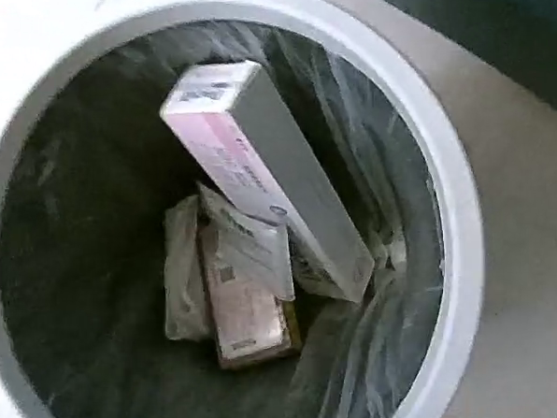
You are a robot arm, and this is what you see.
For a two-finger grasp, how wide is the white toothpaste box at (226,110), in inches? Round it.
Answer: It measures about 2 in.
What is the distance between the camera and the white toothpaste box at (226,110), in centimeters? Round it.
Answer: That's 25 cm.
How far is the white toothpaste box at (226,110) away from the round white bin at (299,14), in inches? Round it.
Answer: About 2 in, straight-line.
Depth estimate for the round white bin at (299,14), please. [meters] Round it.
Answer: The round white bin at (299,14) sits about 0.21 m away.
